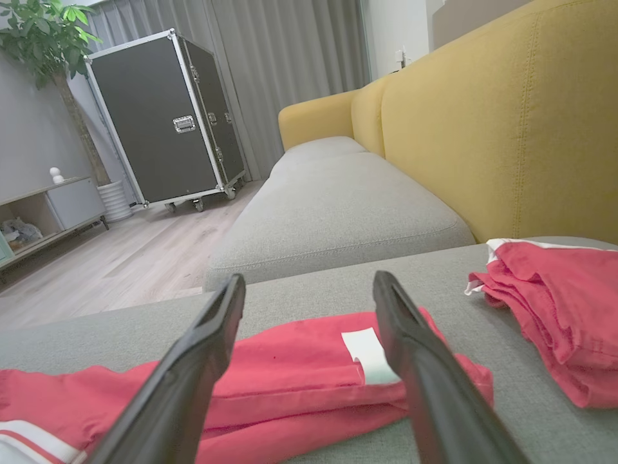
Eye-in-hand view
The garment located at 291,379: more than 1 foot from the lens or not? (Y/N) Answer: N
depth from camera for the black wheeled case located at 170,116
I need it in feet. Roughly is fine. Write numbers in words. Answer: eight feet
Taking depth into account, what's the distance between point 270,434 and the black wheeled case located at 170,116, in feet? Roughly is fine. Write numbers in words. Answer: nine feet
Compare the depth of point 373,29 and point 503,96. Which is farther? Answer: point 373,29
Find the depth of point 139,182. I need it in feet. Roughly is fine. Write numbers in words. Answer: nine feet
